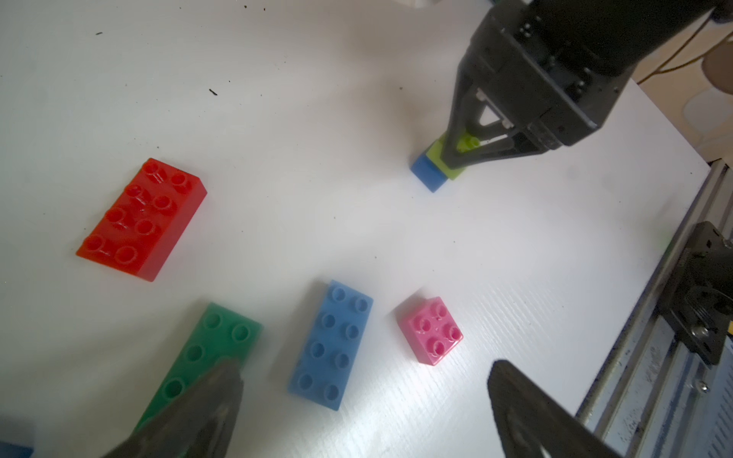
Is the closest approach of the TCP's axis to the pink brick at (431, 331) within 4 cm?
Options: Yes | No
No
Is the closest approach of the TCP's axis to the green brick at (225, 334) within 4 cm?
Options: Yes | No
No
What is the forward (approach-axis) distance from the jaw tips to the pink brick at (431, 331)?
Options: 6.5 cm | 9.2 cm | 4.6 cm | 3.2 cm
6.5 cm
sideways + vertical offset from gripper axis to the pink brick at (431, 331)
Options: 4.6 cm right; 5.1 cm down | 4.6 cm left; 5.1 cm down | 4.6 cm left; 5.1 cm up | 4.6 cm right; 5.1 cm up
4.6 cm right; 5.1 cm down
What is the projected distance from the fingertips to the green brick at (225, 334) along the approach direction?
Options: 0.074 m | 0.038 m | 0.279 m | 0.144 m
0.038 m
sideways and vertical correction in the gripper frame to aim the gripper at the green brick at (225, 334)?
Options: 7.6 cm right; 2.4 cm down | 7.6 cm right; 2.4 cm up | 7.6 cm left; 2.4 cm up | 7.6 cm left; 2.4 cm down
7.6 cm left; 2.4 cm down
